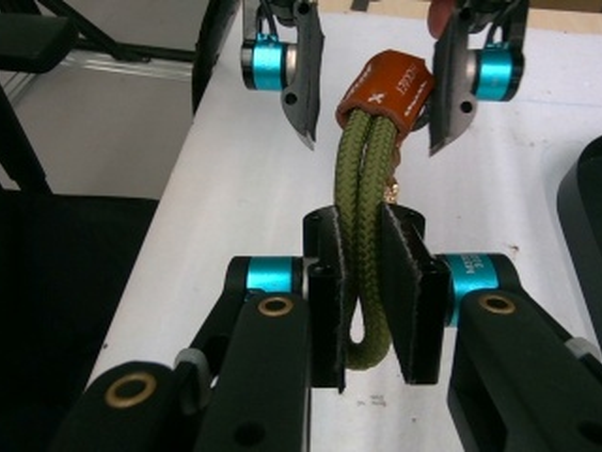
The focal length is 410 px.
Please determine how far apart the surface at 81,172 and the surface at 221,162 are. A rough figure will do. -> The distance is about 1.1 m.
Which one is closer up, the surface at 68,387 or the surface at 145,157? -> That would be the surface at 68,387.
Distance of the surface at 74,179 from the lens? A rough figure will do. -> Approximately 1.2 m.
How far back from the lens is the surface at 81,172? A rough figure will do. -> Estimated at 1.3 m.
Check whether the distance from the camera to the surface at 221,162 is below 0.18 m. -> No
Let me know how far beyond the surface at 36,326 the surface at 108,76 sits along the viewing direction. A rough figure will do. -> It's 1.2 m deeper.
